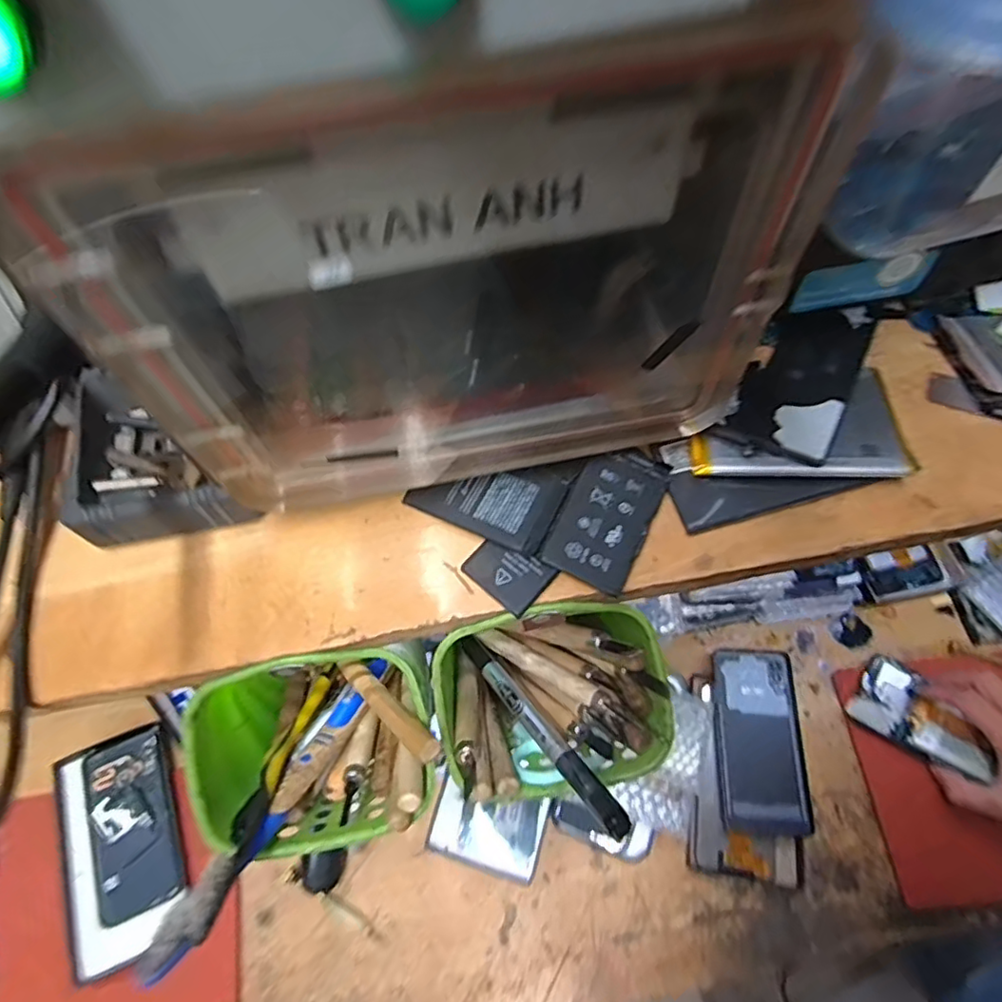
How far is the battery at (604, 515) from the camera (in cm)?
26.7
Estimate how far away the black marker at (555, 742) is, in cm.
29.0
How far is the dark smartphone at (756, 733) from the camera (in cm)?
57.8
